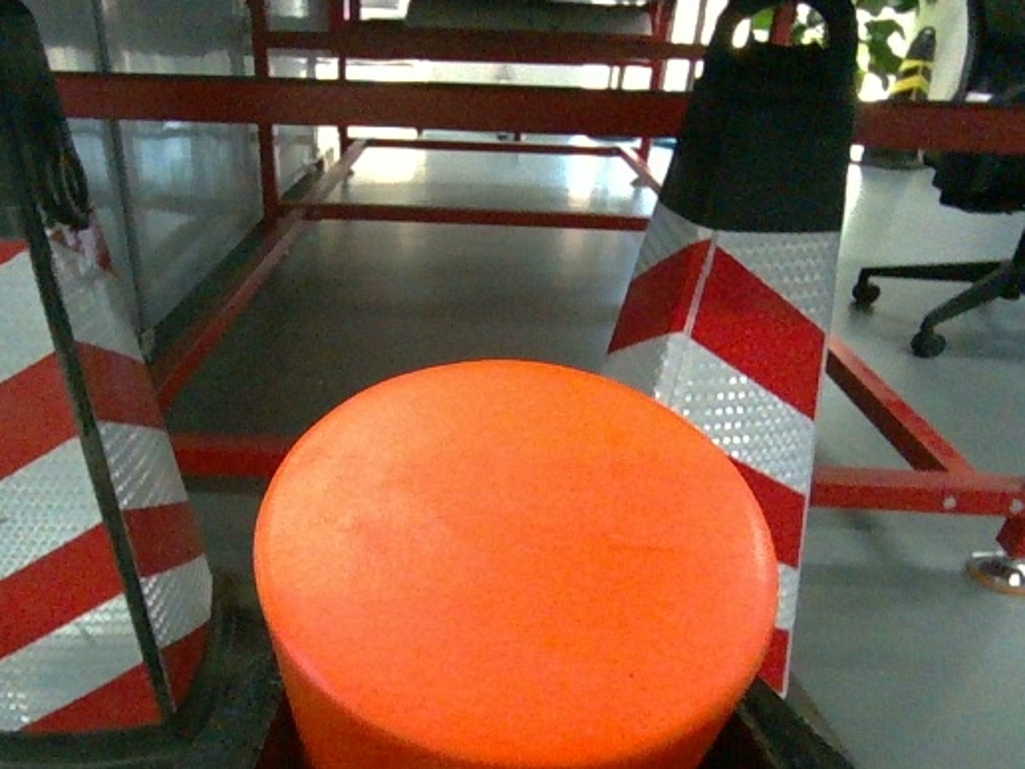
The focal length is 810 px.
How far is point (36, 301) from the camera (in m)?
0.53
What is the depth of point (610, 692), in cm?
6.1
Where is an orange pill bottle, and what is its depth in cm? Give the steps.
Pixel: (515, 561)
Edge pixels: (293, 709), (774, 579)
Apparent size = sqrt((774 - 293)**2 + (709 - 579)**2) = 498 px
Real size ~ 4.1 cm
Depth = focal length * real size / apparent size = 810 * 4.1 / 498 = 6.7 cm
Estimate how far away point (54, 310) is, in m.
0.54
